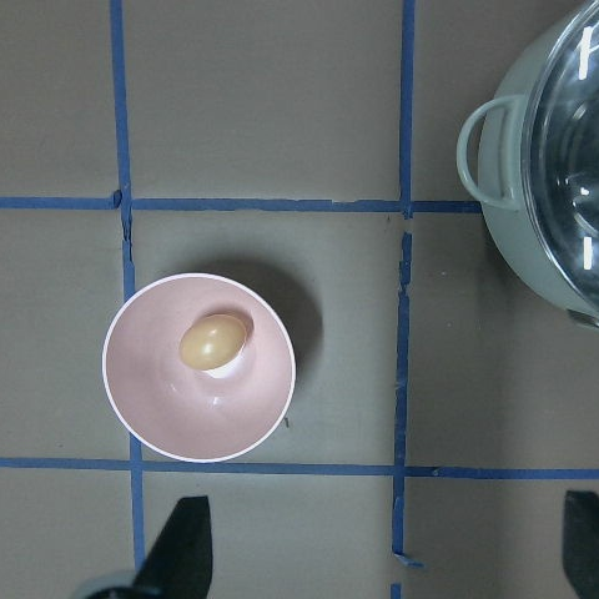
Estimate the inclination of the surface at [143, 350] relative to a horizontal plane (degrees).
65
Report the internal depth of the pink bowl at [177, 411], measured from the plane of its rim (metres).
0.064
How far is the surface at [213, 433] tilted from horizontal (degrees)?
73
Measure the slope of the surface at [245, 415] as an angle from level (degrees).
67
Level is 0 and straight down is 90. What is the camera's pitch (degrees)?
80
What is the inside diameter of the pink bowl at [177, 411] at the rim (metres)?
0.140
